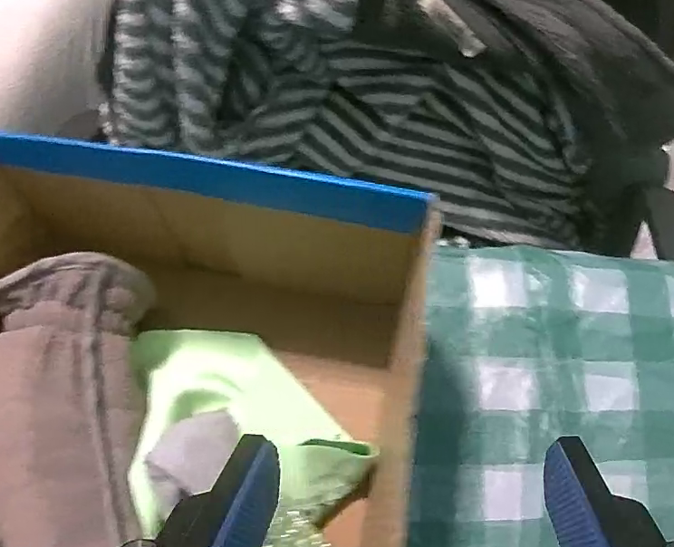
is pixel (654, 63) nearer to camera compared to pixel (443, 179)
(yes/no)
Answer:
yes
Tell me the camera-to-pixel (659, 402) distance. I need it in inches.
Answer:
11.2
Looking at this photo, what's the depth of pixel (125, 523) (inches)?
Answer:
9.1
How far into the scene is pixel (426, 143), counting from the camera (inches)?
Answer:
19.6
